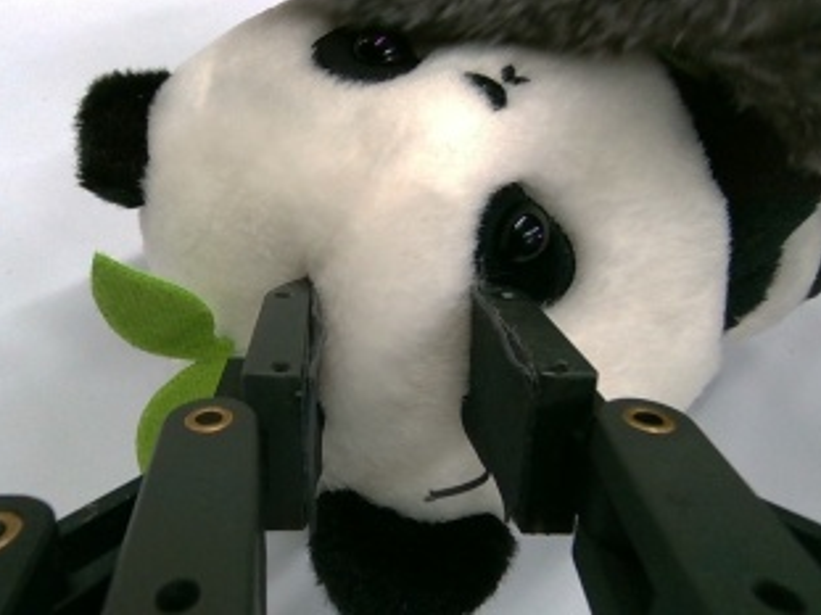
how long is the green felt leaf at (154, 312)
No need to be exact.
~3 cm
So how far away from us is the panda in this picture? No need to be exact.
~10 cm
